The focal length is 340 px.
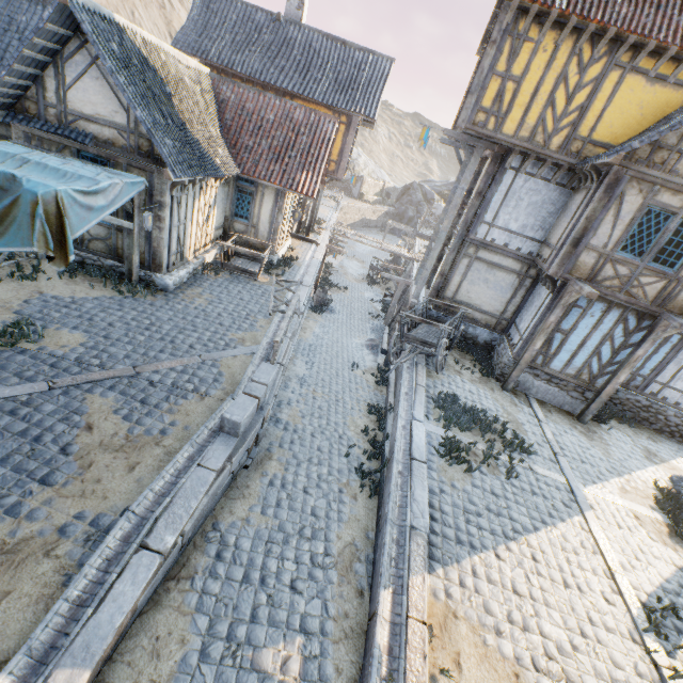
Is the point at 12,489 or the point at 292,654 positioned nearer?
the point at 292,654

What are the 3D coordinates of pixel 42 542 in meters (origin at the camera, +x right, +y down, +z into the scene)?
(-3.81, 2.56, 4.34)

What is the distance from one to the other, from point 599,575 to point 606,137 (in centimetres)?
1133

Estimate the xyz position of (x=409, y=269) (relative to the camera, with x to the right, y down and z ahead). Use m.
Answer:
(5.53, -5.88, 27.86)

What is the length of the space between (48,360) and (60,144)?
244 inches

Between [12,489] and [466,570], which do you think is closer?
[12,489]

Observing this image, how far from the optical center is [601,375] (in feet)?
36.3

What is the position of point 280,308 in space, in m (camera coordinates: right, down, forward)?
(-2.12, -1.12, 11.80)

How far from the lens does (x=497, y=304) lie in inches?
519

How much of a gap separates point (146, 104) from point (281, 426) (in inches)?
354

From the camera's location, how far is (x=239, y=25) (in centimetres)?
1678

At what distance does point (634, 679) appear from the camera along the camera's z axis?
503 centimetres

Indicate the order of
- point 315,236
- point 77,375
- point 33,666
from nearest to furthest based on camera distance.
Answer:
point 33,666
point 77,375
point 315,236

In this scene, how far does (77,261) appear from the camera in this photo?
10266 millimetres

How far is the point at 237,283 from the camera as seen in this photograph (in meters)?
12.8

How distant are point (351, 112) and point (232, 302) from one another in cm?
1220

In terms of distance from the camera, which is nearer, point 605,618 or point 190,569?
point 190,569

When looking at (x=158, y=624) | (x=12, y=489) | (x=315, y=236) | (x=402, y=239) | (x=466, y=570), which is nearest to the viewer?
(x=158, y=624)

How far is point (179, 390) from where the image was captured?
7293mm

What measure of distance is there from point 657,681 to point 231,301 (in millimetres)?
12295

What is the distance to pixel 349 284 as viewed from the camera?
1053 inches

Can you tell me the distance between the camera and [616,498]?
334 inches

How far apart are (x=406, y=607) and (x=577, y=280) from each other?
31.0 feet
